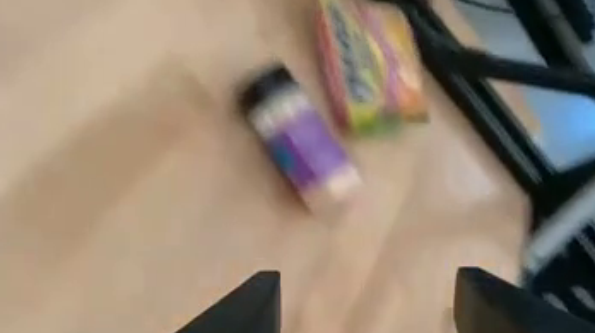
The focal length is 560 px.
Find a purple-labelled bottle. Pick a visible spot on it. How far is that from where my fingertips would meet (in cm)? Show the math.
Where the fingertips would meet: at (363, 287), depth ≈ 11.0 cm
Purple-labelled bottle: at (305, 149), depth ≈ 40.3 cm
Ahead = object depth − fingertip depth = 40.3 − 11.0 = 29.3 cm
Right of the fingertips ≈ -1.5 cm
Down from the fingertips ≈ -4.9 cm
Total distance = √(ahead² + right² + down²) = √(29.3² + (-1.5)² + (-4.9)²) = 29.7 cm
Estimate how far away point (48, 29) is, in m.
0.34
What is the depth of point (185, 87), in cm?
39.9
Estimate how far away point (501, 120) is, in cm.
70.1
